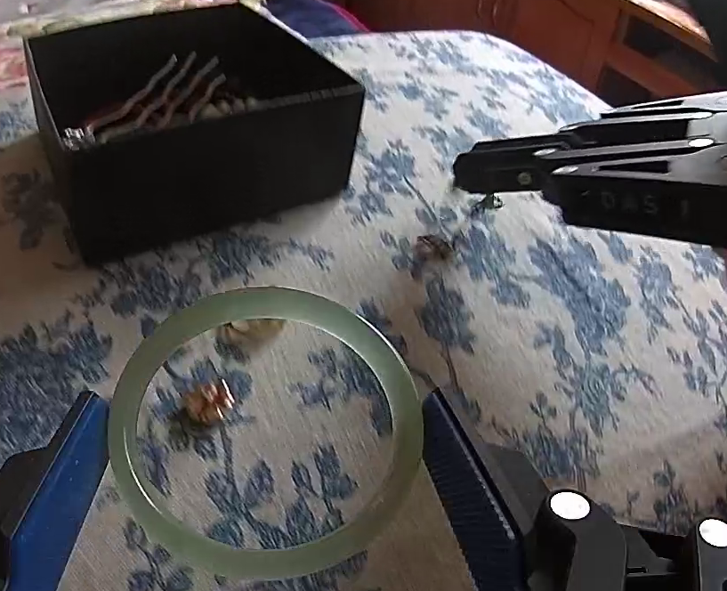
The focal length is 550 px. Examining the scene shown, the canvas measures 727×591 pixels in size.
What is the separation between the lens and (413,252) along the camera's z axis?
23.8cm

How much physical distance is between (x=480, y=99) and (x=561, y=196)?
221 millimetres

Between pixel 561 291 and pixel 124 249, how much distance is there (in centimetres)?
18.8

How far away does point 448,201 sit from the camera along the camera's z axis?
0.269 metres

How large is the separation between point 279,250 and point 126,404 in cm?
11.9

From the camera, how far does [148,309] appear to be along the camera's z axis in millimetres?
190

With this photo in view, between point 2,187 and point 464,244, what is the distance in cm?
22.4

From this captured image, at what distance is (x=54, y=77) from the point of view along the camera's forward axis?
231 millimetres

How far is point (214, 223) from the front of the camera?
0.220 metres

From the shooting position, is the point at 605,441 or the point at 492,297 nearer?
the point at 605,441

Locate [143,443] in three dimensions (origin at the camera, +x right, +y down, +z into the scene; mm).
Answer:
(-66, 47, 154)

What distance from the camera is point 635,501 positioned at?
0.561 feet

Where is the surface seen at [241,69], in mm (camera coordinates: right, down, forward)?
(-66, -128, 286)

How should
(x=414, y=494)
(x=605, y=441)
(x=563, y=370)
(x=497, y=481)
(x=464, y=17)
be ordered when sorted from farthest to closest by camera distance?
1. (x=464, y=17)
2. (x=563, y=370)
3. (x=605, y=441)
4. (x=414, y=494)
5. (x=497, y=481)

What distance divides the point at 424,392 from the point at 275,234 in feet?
0.305

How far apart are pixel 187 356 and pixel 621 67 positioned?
4.384 feet

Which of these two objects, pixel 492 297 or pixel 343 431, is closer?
pixel 343 431

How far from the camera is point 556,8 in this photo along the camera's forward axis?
123.1 cm

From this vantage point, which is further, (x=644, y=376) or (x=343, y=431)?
(x=644, y=376)

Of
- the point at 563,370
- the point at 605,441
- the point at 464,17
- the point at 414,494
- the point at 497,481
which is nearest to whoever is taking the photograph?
the point at 497,481

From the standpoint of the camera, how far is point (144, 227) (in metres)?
0.198

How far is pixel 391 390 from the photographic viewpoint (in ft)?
0.419

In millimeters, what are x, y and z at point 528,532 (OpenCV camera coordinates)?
(26, 36, 76)
